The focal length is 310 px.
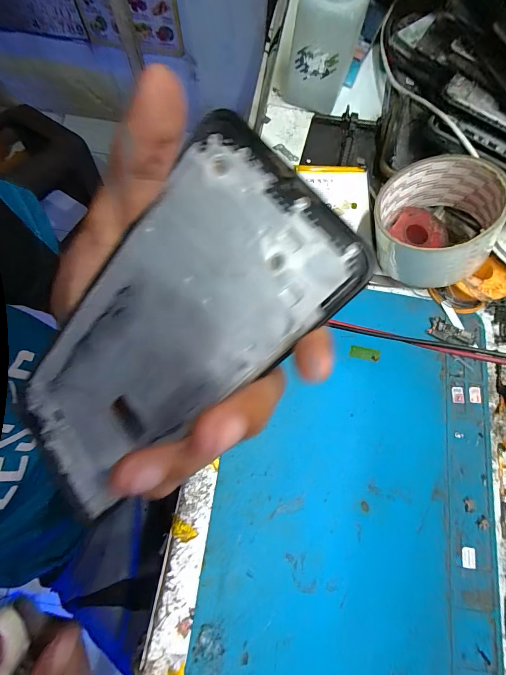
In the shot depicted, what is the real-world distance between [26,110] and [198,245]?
149.1 centimetres

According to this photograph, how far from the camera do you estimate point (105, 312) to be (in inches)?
4.85

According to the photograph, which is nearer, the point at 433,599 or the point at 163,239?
the point at 163,239

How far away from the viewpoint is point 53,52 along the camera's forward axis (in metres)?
1.280

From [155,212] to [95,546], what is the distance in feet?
1.759

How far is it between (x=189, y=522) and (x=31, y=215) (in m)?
0.308

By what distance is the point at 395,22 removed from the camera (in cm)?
32.8

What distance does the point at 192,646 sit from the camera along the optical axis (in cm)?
19.0

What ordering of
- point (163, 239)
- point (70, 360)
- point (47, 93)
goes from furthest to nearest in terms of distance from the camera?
point (47, 93) → point (70, 360) → point (163, 239)

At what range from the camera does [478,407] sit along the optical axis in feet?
0.796

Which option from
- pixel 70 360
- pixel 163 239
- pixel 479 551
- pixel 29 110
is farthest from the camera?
pixel 29 110

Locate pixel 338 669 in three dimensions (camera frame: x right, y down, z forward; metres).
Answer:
(0.053, 0.208, 0.194)

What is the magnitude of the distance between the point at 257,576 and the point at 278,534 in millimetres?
29

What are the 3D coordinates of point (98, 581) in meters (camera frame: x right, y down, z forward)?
(-0.222, 0.350, 0.443)

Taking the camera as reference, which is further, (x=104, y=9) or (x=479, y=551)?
(x=104, y=9)

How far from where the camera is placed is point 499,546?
219mm

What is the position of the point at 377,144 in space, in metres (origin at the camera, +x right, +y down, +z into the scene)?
(0.123, -0.190, 0.305)

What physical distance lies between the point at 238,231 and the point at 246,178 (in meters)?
0.016

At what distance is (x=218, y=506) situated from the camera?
8.35 inches

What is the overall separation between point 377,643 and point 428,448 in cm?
12.9

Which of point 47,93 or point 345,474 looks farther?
point 47,93

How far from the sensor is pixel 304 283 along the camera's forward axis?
0.091 meters

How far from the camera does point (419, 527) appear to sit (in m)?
0.215
